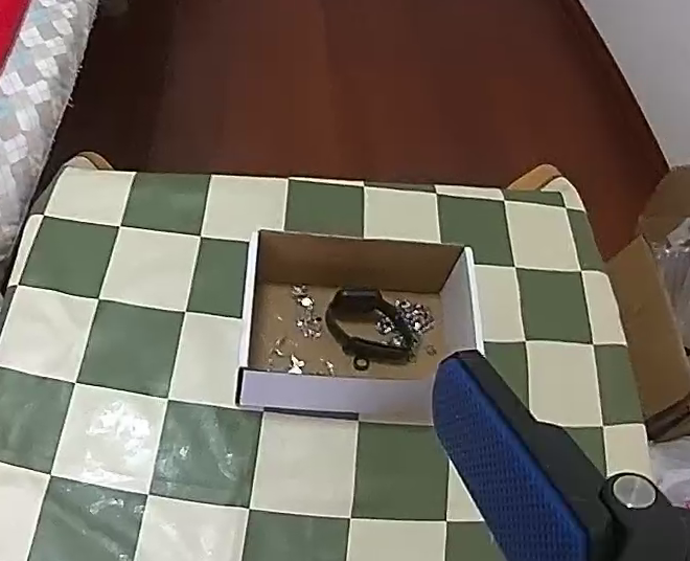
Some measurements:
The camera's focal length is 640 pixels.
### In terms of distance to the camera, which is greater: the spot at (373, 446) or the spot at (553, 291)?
the spot at (553, 291)

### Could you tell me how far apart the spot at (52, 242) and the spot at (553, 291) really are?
475mm or so.

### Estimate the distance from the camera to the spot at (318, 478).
That's 476mm.

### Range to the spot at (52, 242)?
Roughly 537mm from the viewpoint.

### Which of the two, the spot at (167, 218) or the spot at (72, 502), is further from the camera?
That would be the spot at (167, 218).

